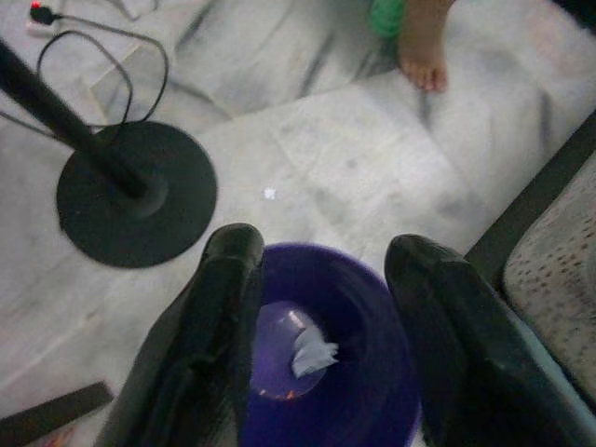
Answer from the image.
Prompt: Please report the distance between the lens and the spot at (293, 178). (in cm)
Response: 75.6 cm

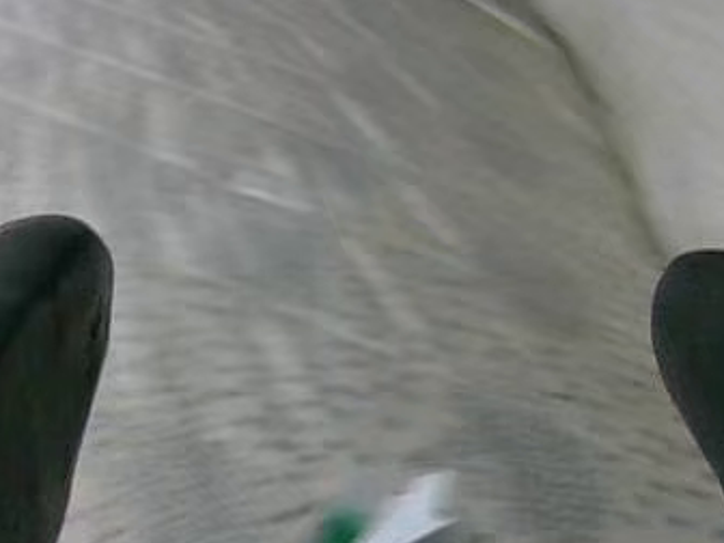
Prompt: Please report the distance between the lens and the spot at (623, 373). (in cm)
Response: 49.5 cm

